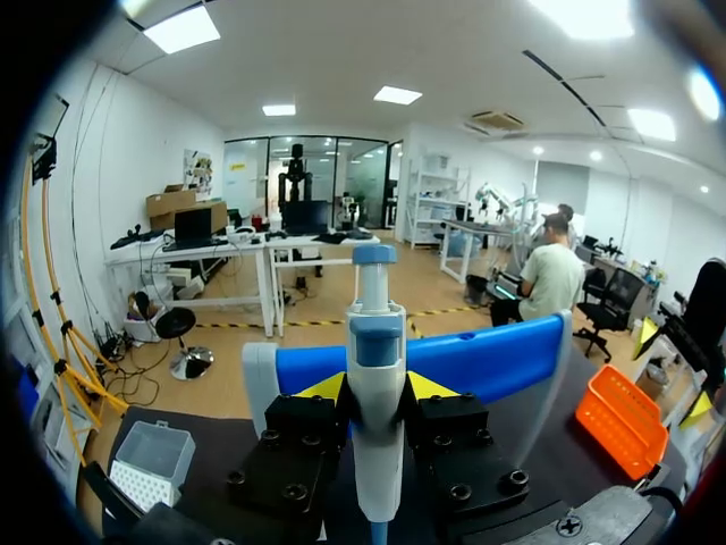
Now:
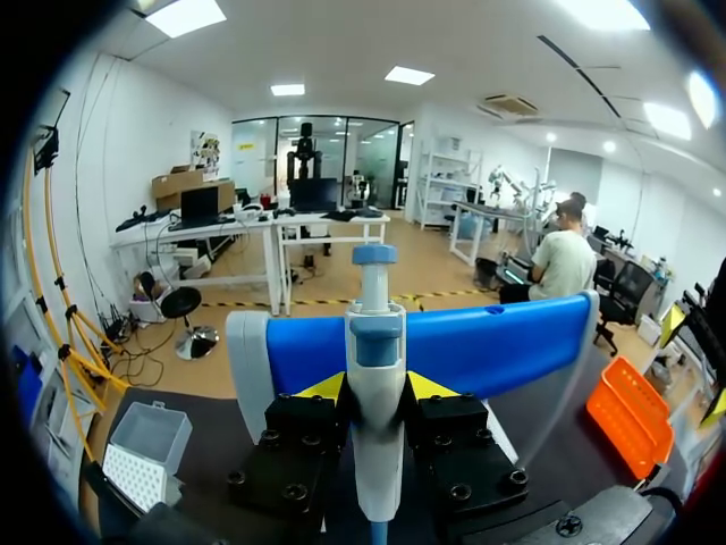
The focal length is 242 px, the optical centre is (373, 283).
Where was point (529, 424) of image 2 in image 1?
[517, 434]
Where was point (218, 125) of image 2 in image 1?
[211, 145]
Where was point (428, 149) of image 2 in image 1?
[416, 168]
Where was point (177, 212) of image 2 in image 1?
[171, 233]
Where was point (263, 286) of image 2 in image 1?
[256, 308]
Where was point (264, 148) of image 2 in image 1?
[256, 168]
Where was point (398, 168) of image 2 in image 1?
[388, 188]
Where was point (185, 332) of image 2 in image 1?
[180, 352]
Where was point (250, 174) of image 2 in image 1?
[241, 194]
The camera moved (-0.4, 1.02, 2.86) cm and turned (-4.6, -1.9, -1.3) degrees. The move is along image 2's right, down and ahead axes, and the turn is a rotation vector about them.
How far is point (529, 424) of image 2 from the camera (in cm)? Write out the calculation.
Same point in image 1: (517, 434)
Lens distortion: too large to triangulate
Estimated depth ~ 30.6 cm
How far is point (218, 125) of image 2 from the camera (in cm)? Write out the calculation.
Same point in image 1: (211, 145)
Lens distortion: too large to triangulate
Estimated depth ~ 322.3 cm
